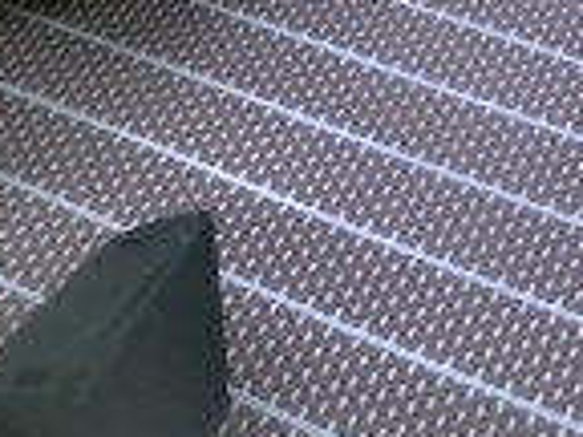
Q1. When you look at this picture and think about how far things are from the camera, which would you say is nearer, pixel (95, 22) or pixel (184, 277)? Return JSON.
A1. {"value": "pixel (184, 277)"}

Q2. Next, the distance between pixel (95, 22) and pixel (184, 277). [centimeters] Return JSON.
A2. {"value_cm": 7.3}

Q3. Quick one: depth of pixel (362, 256) in centimeters? Return JSON.
A3. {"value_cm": 11.4}

Q4. Pick the nearer of pixel (127, 329) and pixel (532, 402). Return JSON.
A4. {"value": "pixel (127, 329)"}

